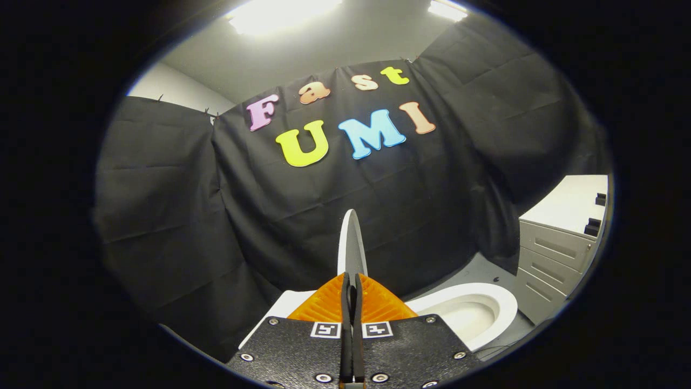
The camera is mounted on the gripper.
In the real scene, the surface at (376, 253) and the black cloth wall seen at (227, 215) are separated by 101 cm, point to point.
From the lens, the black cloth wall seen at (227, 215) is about 97 cm away.
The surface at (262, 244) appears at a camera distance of 97 cm.
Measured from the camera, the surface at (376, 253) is 102 cm away.
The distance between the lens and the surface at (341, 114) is 107 cm.
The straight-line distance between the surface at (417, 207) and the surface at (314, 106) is 107 cm.
